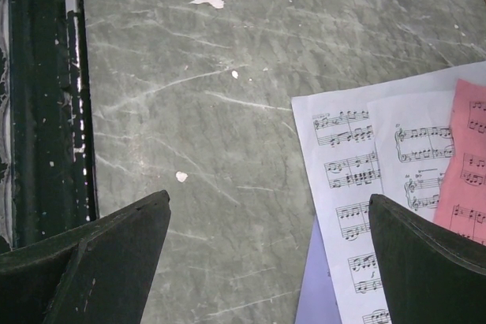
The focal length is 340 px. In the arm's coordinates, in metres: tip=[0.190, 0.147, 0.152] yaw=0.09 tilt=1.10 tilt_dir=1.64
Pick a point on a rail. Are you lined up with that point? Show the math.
Rail: pixel (42, 91)
Spot straight below the gripper: (267, 221)
Error right in the image ≈ -0.205 m
Error up in the image ≈ 0.116 m
Image right, in the arm's axes = (cos(yaw), sin(yaw)) = (cos(0.09), sin(0.09)) = (0.996, 0.090)
Image up, in the arm's axes = (-sin(yaw), cos(yaw)) = (-0.090, 0.996)
Move = error right × image right + error up × image up = -0.205 × (0.996, 0.090) + 0.116 × (-0.090, 0.996) = (-0.215, 0.097) m
New position = tip + move = (0.190, 0.147) + (-0.215, 0.097) = (-0.025, 0.244) m
Distance to move = √((-0.215)² + 0.097²) = 0.236 m
Lined up (within 0.02 m)? 0.236 ≥ 0.02, so no
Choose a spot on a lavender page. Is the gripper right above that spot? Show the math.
Lavender page: pixel (318, 303)
Spot straight below the gripper: (267, 221)
Error right in the image ≈ 0.041 m
Error up in the image ≈ -0.066 m
Image right, in the arm's axes = (cos(yaw), sin(yaw)) = (cos(0.09), sin(0.09)) = (0.996, 0.090)
Image up, in the arm's axes = (-sin(yaw), cos(yaw)) = (-0.090, 0.996)
Move = error right × image right + error up × image up = 0.041 × (0.996, 0.090) + (-0.066) × (-0.090, 0.996) = (0.047, -0.062) m
New position = tip + move = (0.190, 0.147) + (0.047, -0.062) = (0.237, 0.085) m
Distance to move = √(0.047² + (-0.062)²) = 0.078 m
Lined up (within 0.02 m)? 0.078 ≥ 0.02, so no
